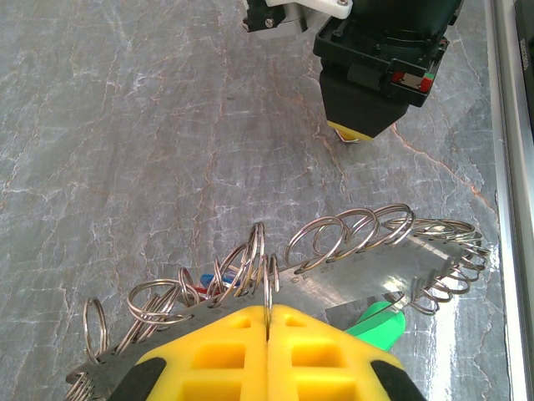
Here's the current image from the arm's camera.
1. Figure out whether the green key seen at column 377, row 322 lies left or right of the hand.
right
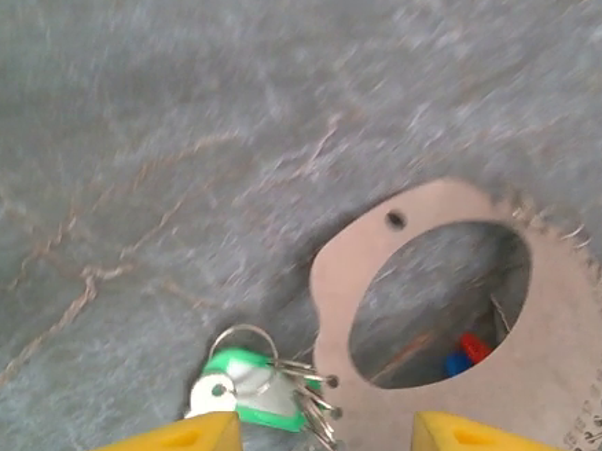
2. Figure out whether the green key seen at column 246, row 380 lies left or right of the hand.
left
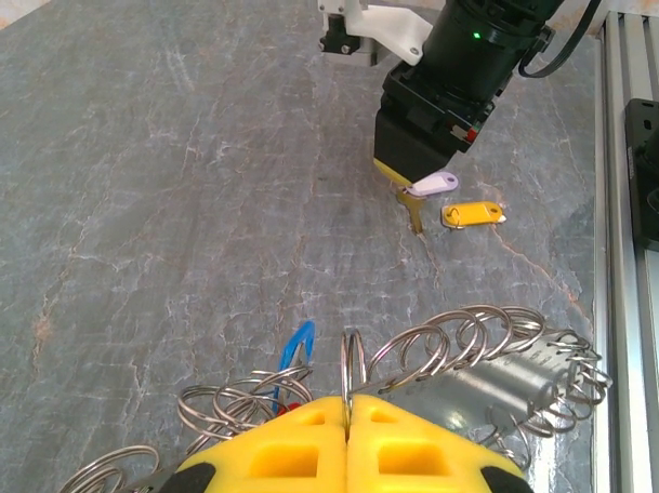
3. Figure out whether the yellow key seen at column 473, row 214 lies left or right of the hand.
right
